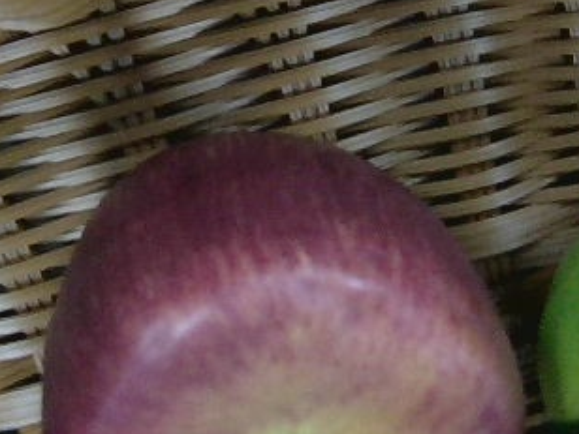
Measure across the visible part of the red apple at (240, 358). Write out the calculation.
Actual size ≈ 6.8 cm
Endpoints: (46, 358), (514, 358)
Size in pixels = 514 − 46 = 468 px
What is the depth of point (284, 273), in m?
0.116
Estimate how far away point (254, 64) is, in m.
0.169
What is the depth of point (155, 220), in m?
0.129
